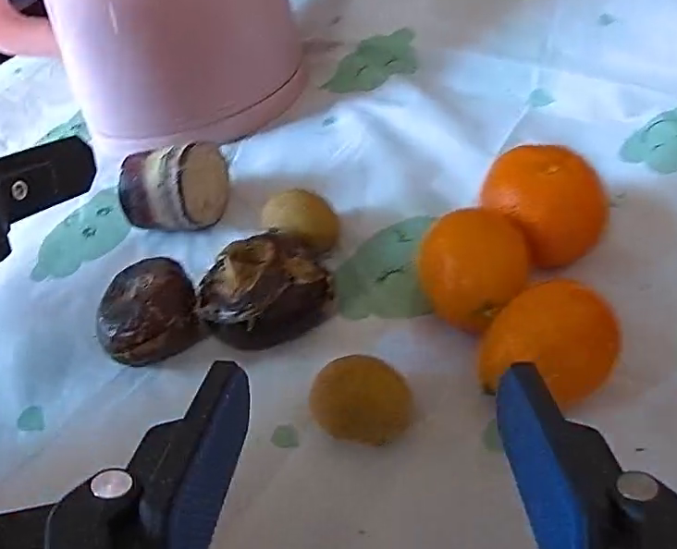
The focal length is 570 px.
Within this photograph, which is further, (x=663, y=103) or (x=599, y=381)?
(x=663, y=103)

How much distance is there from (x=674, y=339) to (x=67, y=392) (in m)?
0.208

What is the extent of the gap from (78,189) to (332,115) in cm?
16.2

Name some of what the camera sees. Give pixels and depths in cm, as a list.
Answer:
- small yellow-brown fruit (361, 397): 15.0 cm

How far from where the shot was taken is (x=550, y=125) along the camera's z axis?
260mm

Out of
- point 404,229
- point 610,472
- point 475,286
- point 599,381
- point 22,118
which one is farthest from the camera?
point 22,118

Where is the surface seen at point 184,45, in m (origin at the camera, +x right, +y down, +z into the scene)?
(-0.077, -0.111, 0.258)

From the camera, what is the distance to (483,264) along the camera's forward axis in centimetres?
16.4

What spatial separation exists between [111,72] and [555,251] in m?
0.230

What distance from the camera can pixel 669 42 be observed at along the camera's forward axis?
0.817 ft

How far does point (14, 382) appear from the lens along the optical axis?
0.188 m

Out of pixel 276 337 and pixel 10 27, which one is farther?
pixel 10 27

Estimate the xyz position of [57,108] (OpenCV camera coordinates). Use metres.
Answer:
(-0.199, -0.112, 0.353)

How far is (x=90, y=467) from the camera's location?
0.528 feet

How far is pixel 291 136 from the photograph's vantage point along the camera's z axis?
0.930ft

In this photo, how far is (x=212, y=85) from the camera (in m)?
0.273

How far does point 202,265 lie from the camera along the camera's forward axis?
0.222 metres

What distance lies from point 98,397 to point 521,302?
0.460 feet
